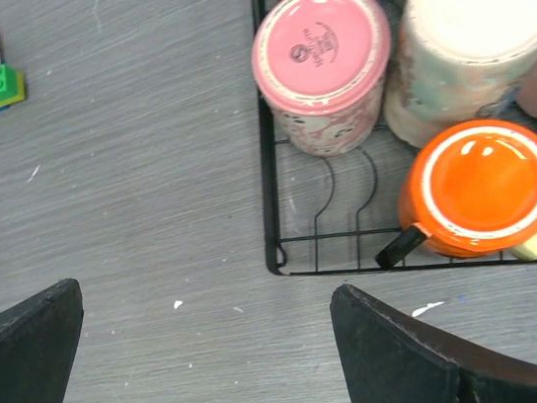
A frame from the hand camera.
**Question:** If the orange mug at (482, 187) and the pink ceramic mug at (322, 40) swapped places, which one would move rightward in the picture, the pink ceramic mug at (322, 40) or the orange mug at (482, 187)?
**Answer:** the pink ceramic mug

**Question:** If the orange mug at (482, 187) were knocked straight sideways toward the closer of the photo's left and right edges, which edge would it head for, left or right?
**Answer:** right

